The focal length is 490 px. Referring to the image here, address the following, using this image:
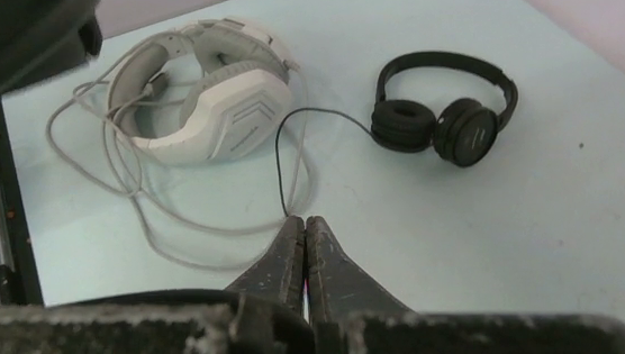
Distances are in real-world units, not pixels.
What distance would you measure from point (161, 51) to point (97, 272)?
0.271 meters

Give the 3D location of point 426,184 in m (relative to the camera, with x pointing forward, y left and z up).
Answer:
(0.511, -0.120, -0.008)

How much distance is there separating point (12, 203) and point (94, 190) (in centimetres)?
8.6

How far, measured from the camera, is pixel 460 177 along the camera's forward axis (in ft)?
1.694

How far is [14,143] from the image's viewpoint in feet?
1.794

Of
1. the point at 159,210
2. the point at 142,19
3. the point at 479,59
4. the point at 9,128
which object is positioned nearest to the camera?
the point at 159,210

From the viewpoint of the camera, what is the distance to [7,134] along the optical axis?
1.823ft

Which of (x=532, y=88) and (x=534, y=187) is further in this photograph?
(x=532, y=88)

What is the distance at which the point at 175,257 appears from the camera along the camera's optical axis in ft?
1.516

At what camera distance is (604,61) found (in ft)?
2.042

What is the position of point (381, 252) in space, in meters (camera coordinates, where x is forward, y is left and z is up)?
(0.466, -0.066, -0.072)

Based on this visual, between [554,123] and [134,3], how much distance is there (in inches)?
23.83

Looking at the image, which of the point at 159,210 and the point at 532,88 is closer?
the point at 159,210

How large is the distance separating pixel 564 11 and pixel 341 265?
694 mm

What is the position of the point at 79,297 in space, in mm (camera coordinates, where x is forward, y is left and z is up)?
(440, 214, -110)

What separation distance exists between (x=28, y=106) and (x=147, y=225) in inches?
9.76

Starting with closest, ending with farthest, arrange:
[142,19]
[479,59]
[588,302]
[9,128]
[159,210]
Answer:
1. [588,302]
2. [159,210]
3. [9,128]
4. [479,59]
5. [142,19]

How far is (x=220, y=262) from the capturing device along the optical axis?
1.507ft

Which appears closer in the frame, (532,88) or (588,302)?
(588,302)

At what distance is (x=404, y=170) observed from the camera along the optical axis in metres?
0.522

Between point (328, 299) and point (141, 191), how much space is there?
0.460 meters

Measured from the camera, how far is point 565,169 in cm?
52.3

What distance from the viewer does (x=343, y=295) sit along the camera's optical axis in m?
0.085
